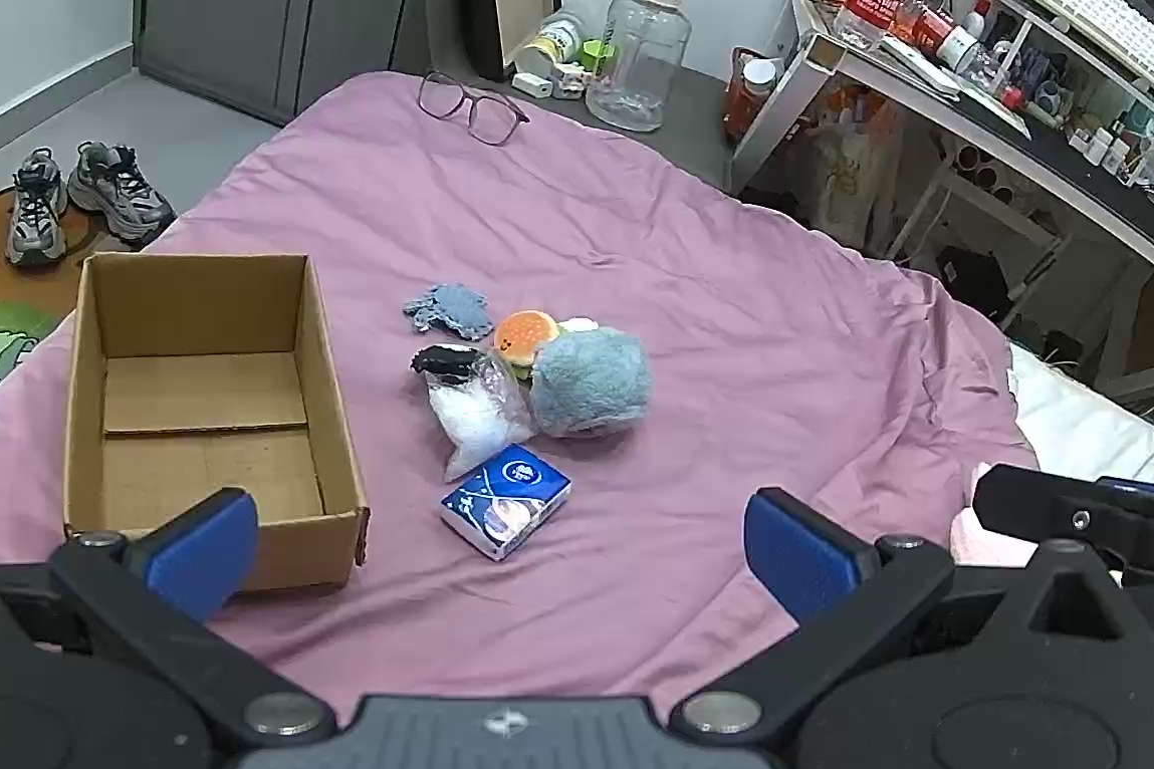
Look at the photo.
the fluffy blue plush at 592,377 width across (cm) = 7.9
